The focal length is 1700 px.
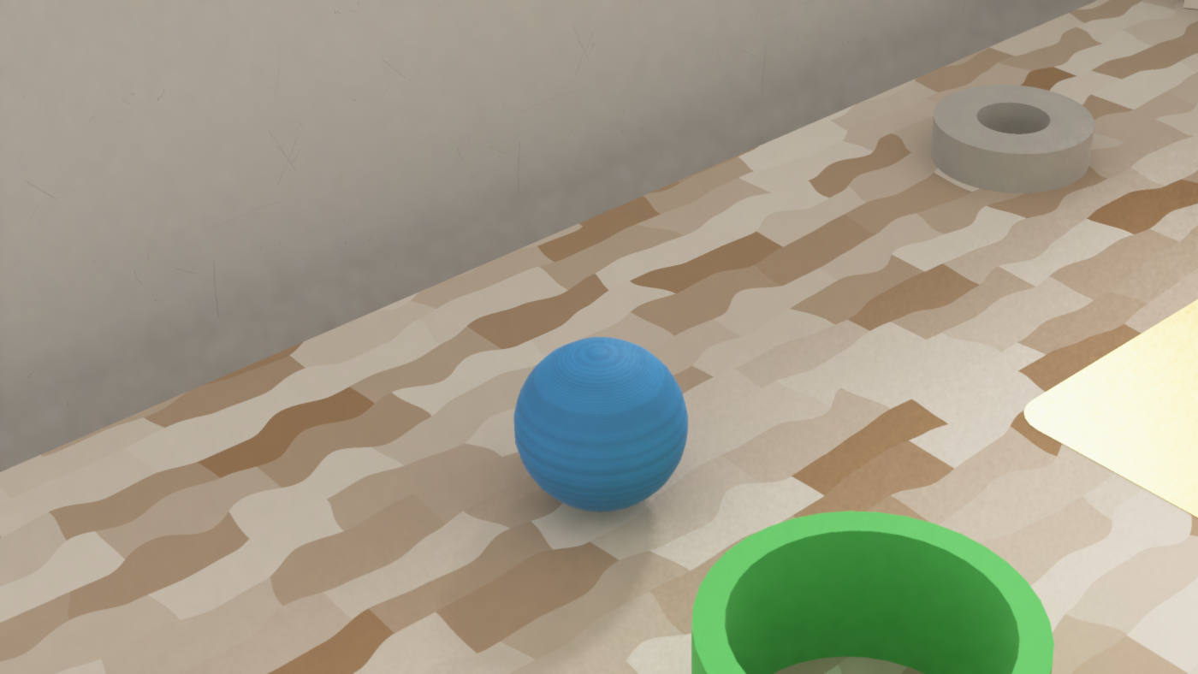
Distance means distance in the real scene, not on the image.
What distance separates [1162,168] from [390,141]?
33.8cm

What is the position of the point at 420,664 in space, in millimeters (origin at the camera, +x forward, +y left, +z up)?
(504, 53, -97)

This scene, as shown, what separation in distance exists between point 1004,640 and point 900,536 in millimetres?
40

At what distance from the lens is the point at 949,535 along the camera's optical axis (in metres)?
0.473

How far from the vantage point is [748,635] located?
1.570 ft

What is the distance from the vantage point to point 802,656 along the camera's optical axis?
0.499 metres

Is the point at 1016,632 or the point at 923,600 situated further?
the point at 923,600

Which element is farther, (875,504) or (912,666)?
(875,504)

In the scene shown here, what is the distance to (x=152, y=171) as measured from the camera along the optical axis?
650 mm

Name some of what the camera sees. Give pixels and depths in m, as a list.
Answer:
- ball [601,424]: 0.526 m

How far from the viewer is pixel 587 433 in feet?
1.727

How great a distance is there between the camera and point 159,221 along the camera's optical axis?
66.1cm

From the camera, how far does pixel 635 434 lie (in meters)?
0.528

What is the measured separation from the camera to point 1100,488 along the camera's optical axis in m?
0.565

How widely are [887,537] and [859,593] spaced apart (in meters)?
0.022

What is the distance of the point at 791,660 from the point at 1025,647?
0.083 meters

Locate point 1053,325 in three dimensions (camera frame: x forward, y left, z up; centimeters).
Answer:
(64.9, -17.3, 0.4)

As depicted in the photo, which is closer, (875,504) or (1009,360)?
(875,504)
